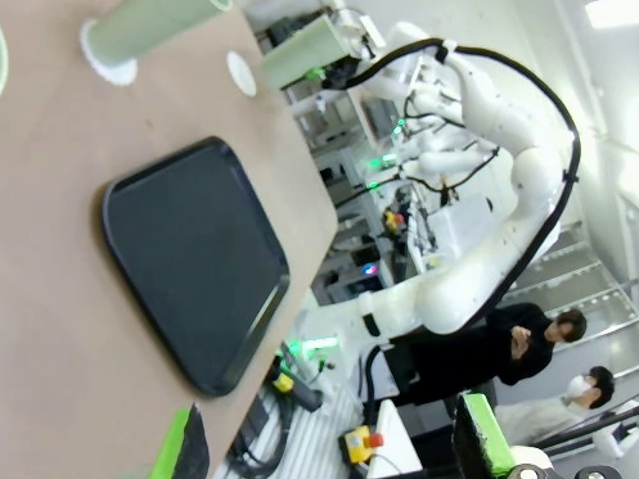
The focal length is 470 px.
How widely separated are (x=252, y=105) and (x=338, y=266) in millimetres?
1869

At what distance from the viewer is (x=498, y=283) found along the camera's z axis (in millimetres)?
904

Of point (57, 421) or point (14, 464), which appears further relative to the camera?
point (57, 421)

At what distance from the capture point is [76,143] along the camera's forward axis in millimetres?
417

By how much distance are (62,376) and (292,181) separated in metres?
0.68

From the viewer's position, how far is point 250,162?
2.565 ft

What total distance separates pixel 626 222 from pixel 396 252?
2.63 m

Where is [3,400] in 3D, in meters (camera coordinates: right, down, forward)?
(-0.221, 0.112, 0.262)

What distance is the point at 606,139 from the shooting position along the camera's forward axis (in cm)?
351.8

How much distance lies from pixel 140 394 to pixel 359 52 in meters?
0.79

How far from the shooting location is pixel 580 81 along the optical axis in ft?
11.85

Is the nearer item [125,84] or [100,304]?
[100,304]

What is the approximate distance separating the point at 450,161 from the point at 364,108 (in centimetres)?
50.0

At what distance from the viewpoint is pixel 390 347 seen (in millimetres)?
2545

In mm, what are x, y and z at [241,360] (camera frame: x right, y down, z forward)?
(-95, 147, 553)

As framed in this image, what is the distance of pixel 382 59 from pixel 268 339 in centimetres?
59.9

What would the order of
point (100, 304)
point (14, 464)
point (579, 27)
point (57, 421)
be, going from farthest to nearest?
point (579, 27)
point (100, 304)
point (57, 421)
point (14, 464)

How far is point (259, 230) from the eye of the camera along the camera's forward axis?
28.61 inches

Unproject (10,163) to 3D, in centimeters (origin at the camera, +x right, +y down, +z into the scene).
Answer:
(-25.8, -6.6, 33.3)

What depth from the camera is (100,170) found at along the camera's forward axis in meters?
0.44

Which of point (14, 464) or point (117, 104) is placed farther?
point (117, 104)

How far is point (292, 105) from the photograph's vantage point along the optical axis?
7.616ft

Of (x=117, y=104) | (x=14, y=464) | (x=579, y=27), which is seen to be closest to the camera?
(x=14, y=464)
